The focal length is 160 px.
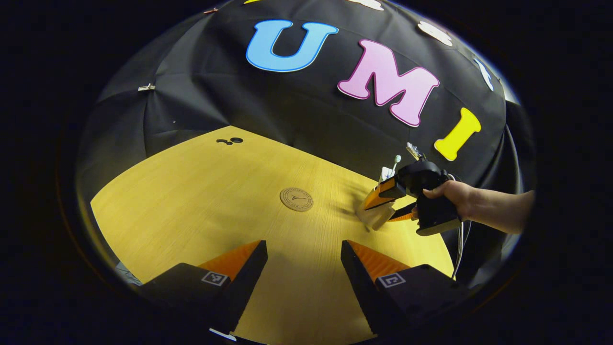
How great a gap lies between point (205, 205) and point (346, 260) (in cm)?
27.7

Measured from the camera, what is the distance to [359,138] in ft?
1.85

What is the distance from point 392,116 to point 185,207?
70.0 cm

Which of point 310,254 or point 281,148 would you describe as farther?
point 281,148

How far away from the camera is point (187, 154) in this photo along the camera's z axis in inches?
13.96

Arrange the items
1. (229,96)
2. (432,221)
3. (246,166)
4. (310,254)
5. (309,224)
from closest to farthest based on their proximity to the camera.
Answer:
(432,221), (310,254), (309,224), (246,166), (229,96)

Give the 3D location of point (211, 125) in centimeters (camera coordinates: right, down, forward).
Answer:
(-43.4, -27.3, 58.0)

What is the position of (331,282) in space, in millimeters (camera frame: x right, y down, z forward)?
(46, 212, 209)

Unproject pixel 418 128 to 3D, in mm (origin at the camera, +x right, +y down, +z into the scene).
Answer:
(457, -223, 470)

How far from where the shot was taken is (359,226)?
364 mm

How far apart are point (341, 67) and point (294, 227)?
0.57 m

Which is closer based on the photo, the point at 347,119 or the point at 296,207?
the point at 296,207

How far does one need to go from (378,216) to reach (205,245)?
38.8 centimetres

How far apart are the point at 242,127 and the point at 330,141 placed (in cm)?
39.6

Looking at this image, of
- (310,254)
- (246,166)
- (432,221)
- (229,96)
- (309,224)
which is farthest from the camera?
(229,96)

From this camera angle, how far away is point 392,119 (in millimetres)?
480

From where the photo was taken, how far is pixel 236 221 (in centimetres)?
26.2

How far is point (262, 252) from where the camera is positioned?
0.441 feet

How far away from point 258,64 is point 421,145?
74.3cm

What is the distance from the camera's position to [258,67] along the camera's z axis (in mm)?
408

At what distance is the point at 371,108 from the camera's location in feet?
1.55

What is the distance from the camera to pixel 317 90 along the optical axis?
466mm
